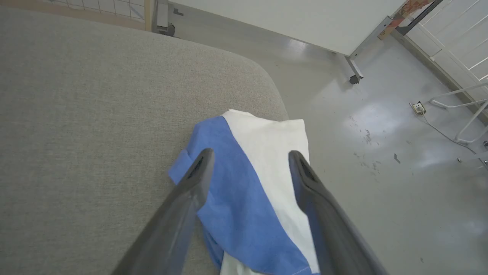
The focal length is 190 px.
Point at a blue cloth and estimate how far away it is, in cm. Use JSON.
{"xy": [244, 232], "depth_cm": 17.0}
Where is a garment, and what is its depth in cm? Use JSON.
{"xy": [251, 216], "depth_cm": 17.9}
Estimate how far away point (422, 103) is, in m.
1.560
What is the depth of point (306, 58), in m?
1.182
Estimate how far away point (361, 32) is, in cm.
106.0
